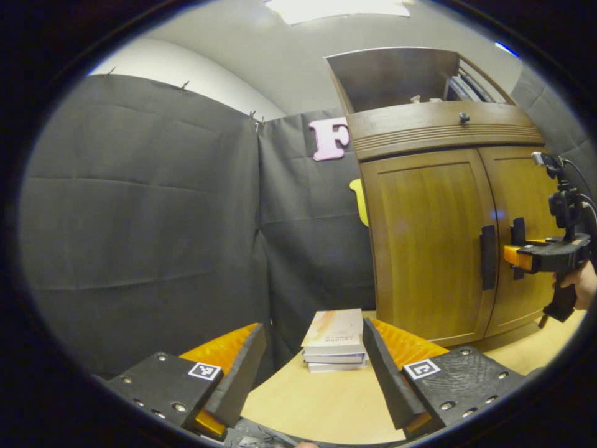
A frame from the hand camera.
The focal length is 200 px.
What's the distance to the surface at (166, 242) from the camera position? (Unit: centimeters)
64 centimeters.
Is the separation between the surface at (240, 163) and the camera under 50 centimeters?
No.
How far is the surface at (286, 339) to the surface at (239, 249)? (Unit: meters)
0.64 meters.
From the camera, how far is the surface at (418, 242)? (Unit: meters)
0.36 meters.
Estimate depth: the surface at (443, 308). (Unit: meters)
0.32 meters.
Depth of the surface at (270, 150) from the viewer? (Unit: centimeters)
114 centimeters.
